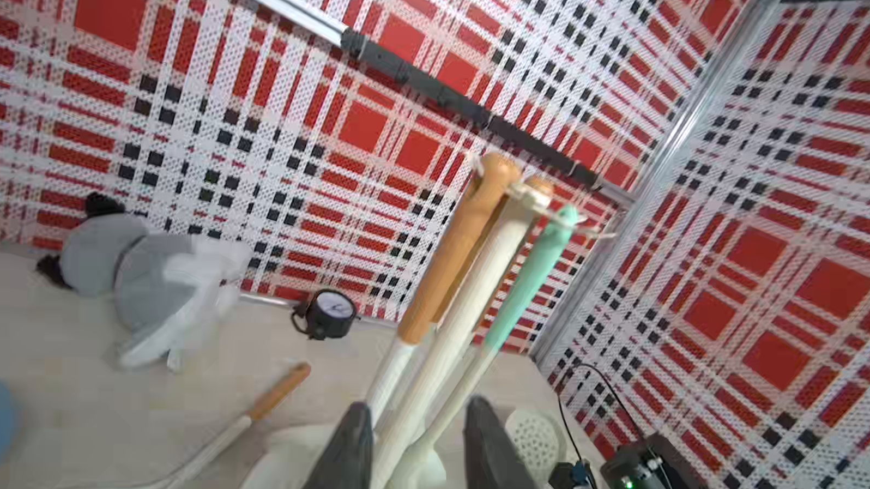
How wide is the black alarm clock where the fingers would close on it? Tell me briefly.
About 9.9 centimeters, judging by the image.

What's the distance to the mint-green skimmer handle from the camera position? Tell me briefly.
About 25.5 centimeters from the camera.

